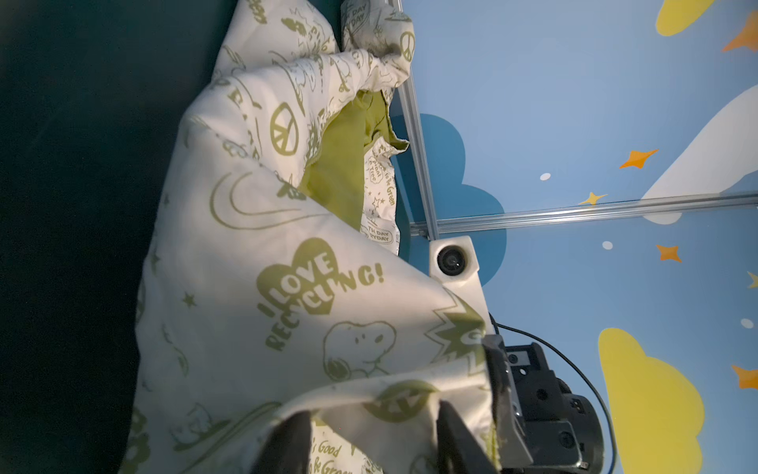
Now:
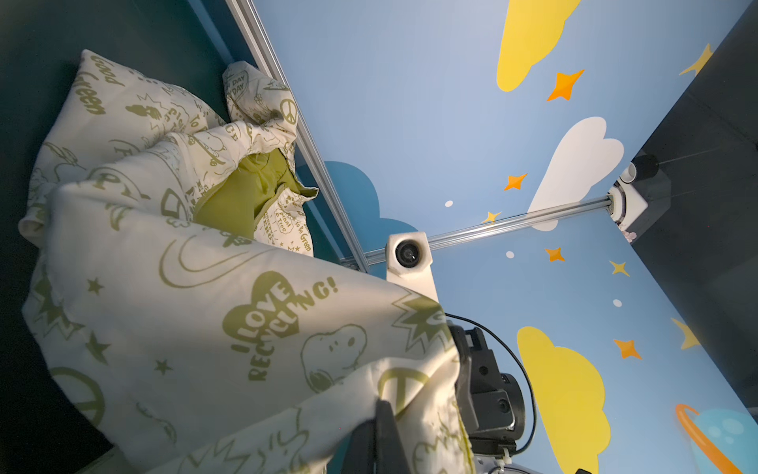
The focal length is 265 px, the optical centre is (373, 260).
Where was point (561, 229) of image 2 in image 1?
[685, 224]
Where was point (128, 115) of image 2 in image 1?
[283, 28]
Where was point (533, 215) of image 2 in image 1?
[649, 203]
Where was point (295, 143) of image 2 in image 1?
[397, 88]
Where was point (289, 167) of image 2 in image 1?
[387, 114]
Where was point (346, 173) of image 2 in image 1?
[436, 129]
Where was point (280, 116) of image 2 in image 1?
[396, 52]
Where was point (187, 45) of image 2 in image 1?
out of view
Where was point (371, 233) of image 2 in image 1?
[449, 199]
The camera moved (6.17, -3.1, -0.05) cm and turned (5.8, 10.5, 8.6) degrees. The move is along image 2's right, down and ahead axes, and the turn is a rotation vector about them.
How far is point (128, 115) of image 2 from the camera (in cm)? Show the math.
Same point in image 1: (283, 28)
Lens distortion: small, but non-square pixels can throw off triangulation
Depth ≈ 21.9 cm
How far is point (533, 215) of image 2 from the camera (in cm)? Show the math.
Same point in image 1: (649, 203)
Lens distortion: small
Without the rotation = (649, 203) rotated by (-5.8, -10.5, -8.6) degrees = (552, 206)
Disparity in x = 552 - 533 = 19 px
Pixels from centre = 552 - 373 = 179 px
Depth = (focal length * move right - pixels from centre * move ahead) / disparity = (265 * 6.17 - 179 * (-0.05)) / 19 = (1635.05 - (-8.95)) / 19 = 1644 / 19 = 86.5 cm
